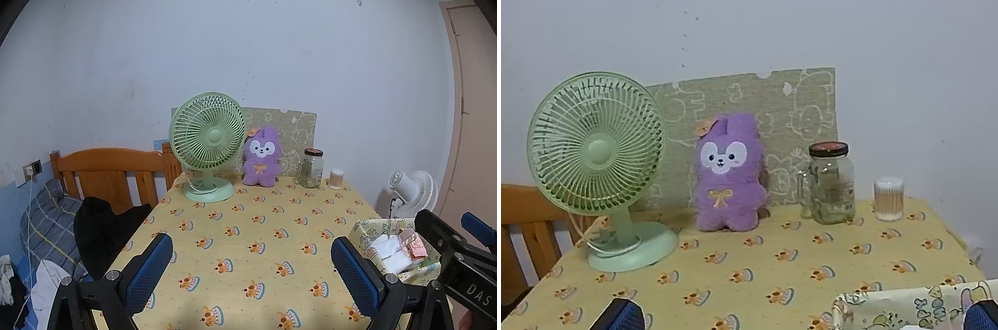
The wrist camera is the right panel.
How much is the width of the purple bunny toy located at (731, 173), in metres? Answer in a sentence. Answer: Side to side, the width of the purple bunny toy located at (731, 173) is about 0.128 metres.
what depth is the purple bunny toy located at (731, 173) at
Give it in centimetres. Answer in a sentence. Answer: The distance between the lens and the purple bunny toy located at (731, 173) is 69.3 centimetres.
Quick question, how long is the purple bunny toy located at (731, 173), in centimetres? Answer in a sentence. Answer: The longest side of the purple bunny toy located at (731, 173) is approximately 22.6 centimetres.
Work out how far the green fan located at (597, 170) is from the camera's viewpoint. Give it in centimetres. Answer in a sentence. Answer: In camera coordinates, the green fan located at (597, 170) has a depth of 49.6 centimetres.
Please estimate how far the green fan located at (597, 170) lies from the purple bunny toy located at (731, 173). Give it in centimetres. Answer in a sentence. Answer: Measured in 3D, the distance from the green fan located at (597, 170) to the purple bunny toy located at (731, 173) is 25.4 centimetres.
